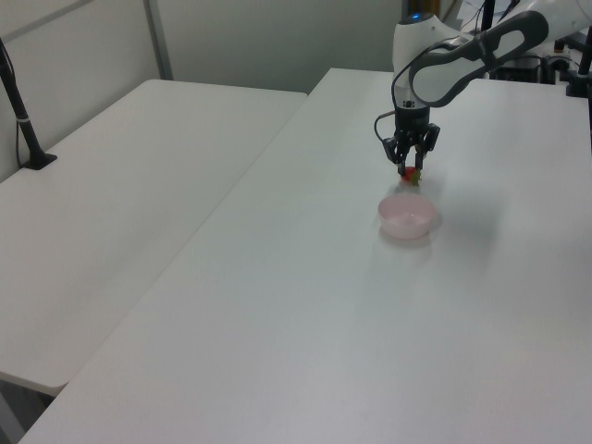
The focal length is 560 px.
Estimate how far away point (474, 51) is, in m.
0.962
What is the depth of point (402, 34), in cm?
109.4
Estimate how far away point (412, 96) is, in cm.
115.8
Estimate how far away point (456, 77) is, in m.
0.996
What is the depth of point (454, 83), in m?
1.004
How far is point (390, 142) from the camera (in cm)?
123.4
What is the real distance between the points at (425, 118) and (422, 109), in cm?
2.2
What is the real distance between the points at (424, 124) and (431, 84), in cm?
20.0
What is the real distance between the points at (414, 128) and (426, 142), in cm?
10.9
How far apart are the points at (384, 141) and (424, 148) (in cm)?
10.2
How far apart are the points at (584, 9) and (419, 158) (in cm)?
49.3
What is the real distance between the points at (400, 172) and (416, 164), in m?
0.055
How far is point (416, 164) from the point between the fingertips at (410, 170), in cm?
2.3
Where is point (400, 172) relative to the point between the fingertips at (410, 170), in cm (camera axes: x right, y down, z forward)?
-2.8, 0.6, -2.1
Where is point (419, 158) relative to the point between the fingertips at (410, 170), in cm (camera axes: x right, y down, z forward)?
1.8, -2.6, -1.5
